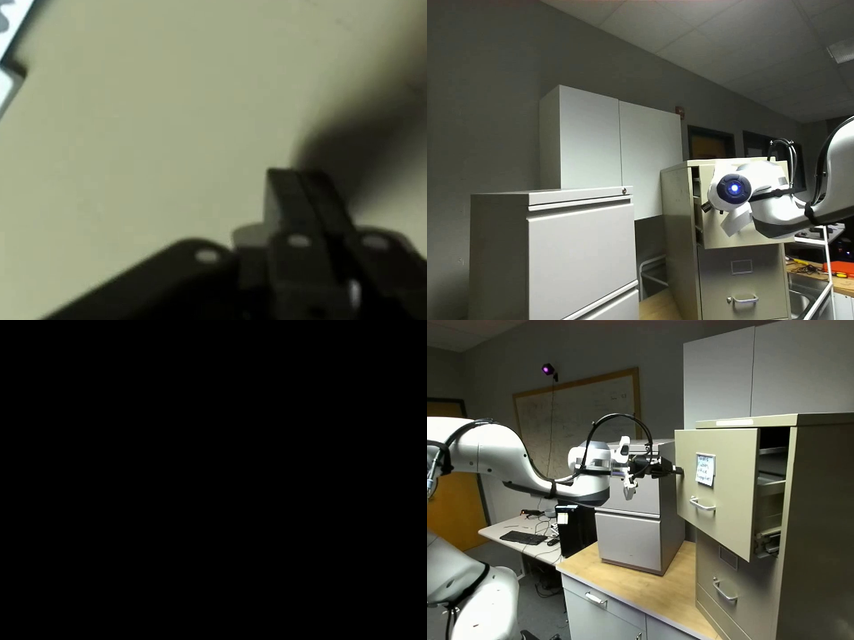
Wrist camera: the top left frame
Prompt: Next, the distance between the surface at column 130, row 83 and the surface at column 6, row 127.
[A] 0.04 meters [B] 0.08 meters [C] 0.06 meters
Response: A

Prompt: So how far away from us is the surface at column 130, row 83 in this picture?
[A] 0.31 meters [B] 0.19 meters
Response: B

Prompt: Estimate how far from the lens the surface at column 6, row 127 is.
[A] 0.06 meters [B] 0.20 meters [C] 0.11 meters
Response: B

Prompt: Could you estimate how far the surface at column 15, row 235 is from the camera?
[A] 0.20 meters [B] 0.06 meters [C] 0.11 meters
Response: A

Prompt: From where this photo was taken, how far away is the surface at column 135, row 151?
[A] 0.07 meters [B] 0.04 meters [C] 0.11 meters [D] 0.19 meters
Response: D

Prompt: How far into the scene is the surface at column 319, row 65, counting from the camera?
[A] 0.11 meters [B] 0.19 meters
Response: B

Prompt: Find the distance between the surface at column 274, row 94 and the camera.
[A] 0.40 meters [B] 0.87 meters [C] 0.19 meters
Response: C

